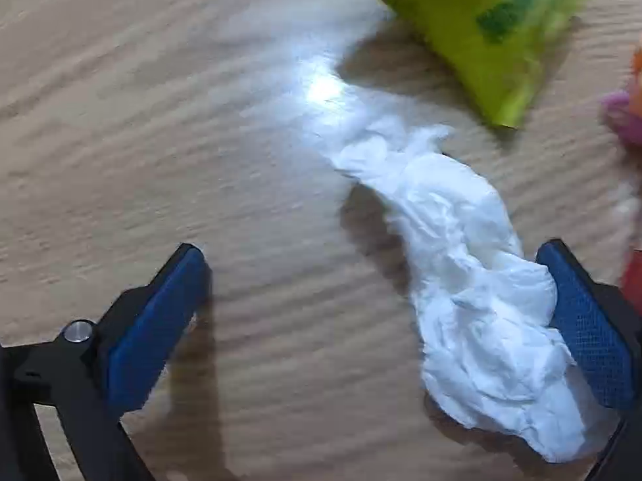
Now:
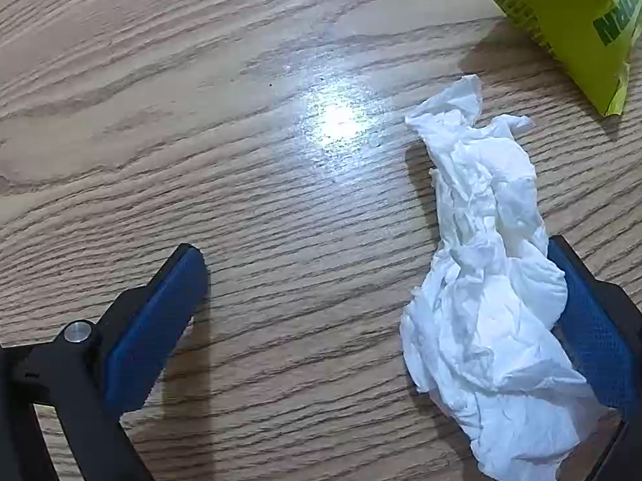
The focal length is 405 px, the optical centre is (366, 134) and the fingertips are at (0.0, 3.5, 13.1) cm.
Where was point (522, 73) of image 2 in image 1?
[412, 74]
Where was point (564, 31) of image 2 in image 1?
[446, 29]
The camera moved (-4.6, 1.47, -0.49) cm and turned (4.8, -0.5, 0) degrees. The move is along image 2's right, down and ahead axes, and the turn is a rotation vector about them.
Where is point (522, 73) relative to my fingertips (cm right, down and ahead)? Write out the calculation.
In image 1: (412, 74)
Lens distortion: too large to triangulate
Estimated depth: about 15.1 cm
Right of the camera: about 6.2 cm
Down from the camera: about -2.4 cm
Offset = (right, down, depth) - fingertips = (6.2, -2.4, 15.1) - (0.0, 3.5, 13.1) = (6.2, -5.9, 2.0) cm
Between the fingers? no
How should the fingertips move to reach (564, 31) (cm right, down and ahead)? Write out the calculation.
In image 1: (446, 29)
Lens distortion: too large to triangulate
Estimated depth: about 13.3 cm
Right of the camera: about 7.3 cm
Down from the camera: about -3.8 cm
Offset = (right, down, depth) - fingertips = (7.3, -3.8, 13.3) - (0.0, 3.5, 13.1) = (7.3, -7.3, 0.2) cm
Between the fingers? no
